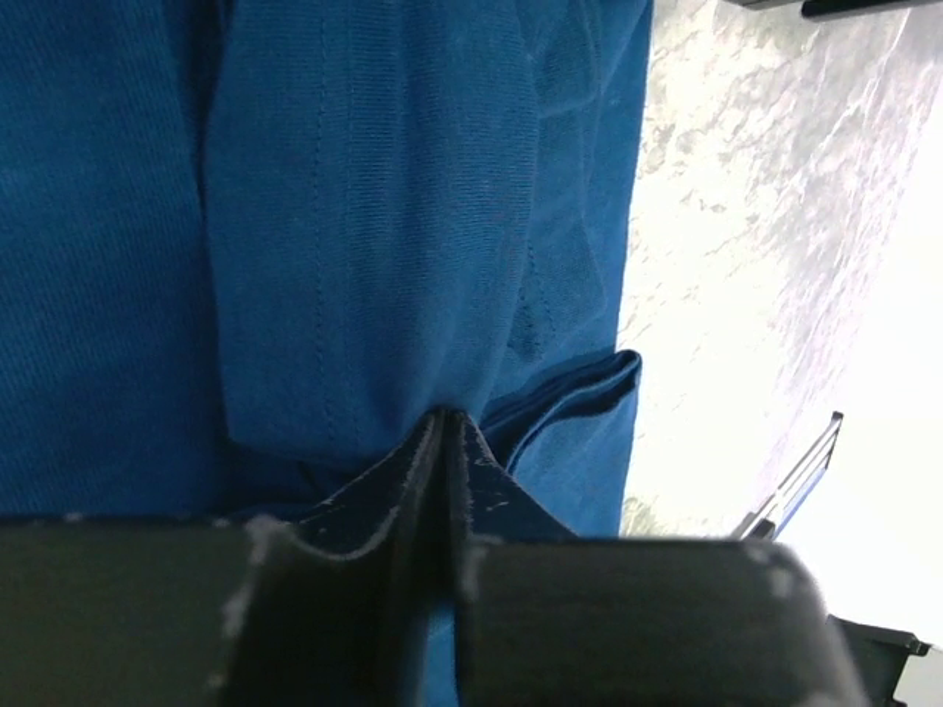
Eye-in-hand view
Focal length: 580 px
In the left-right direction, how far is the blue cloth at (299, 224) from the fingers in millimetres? Left by 24mm.
